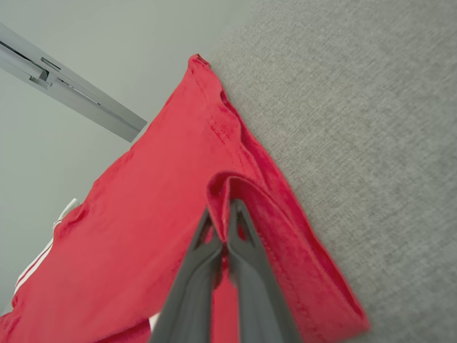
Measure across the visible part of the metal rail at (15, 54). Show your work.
Real span ~ 7.3 cm
Endpoints: (6, 71), (25, 40)
Span in the image = sqrt((25 - 6)**2 + (71 - 40)**2) = 36 px
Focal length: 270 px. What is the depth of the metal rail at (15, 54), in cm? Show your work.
Depth = focal length * real span / span in the image = 270 * 7.3 / 36 = 54.8 cm
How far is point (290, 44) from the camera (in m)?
0.17
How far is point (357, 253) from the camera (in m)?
0.09
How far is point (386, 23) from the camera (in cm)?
12.3
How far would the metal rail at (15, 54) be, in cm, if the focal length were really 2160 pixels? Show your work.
Depth = focal length * real span / span in the image = 2160 * 7.3 / 36 = 438.0 cm
